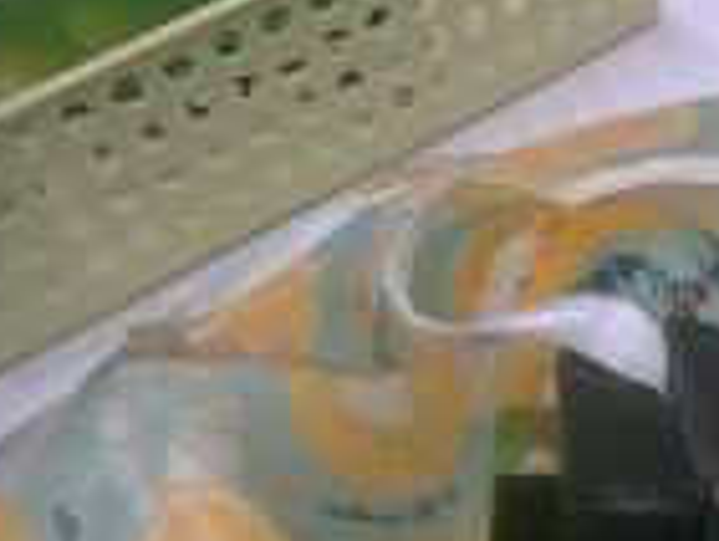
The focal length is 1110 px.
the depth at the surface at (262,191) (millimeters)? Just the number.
357

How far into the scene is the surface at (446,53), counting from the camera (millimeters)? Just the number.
357

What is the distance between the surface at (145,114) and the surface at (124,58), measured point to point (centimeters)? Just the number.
2.0

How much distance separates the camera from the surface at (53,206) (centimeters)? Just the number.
32.7

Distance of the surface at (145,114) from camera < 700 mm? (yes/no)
Yes

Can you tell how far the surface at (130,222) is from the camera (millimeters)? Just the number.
342

